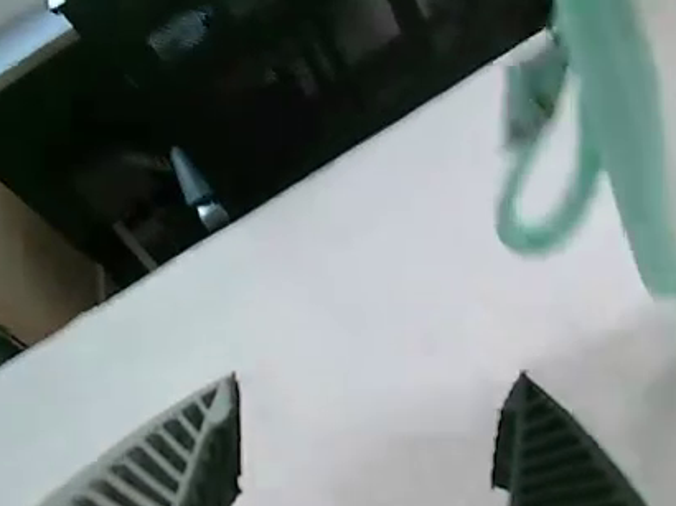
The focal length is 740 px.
Operator: In this picture, how far from the camera is pixel (x=445, y=236) in mm? Return JSON.
Robot: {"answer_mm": 405}
Operator: What's the as-the-crow-flies distance from pixel (x=193, y=343) to pixel (x=342, y=467) in mm? Return JSON.
Robot: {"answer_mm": 159}
Operator: how far away is pixel (x=630, y=417) from the camera in this shot
(Unit: mm) Return JSON.
Robot: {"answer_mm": 286}
Operator: I'd like to know the distance between pixel (x=66, y=373) and pixel (x=630, y=417). (Unit: mm) Return JSON.
Robot: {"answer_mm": 379}
